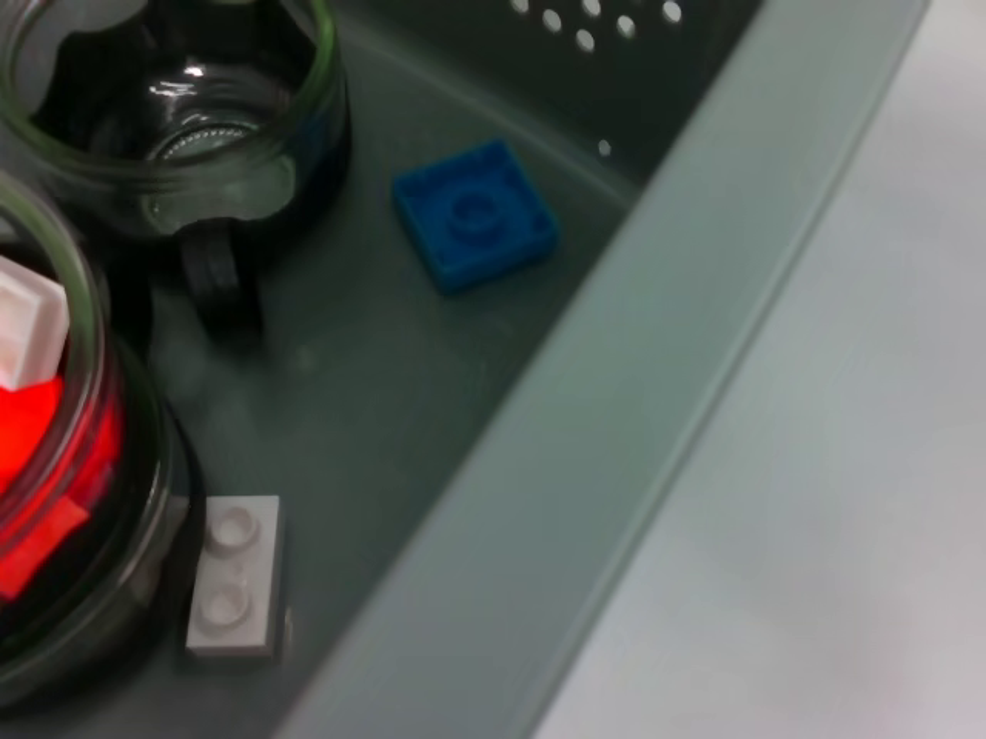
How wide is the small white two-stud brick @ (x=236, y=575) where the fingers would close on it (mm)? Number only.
17

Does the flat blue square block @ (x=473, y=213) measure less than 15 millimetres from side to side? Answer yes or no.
No.

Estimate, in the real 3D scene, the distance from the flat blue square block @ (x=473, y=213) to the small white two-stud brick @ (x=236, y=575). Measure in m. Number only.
0.105

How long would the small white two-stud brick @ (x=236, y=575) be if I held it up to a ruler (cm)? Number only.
3.3

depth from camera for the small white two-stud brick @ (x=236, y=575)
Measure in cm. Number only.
19.3

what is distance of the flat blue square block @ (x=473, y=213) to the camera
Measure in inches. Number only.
9.3

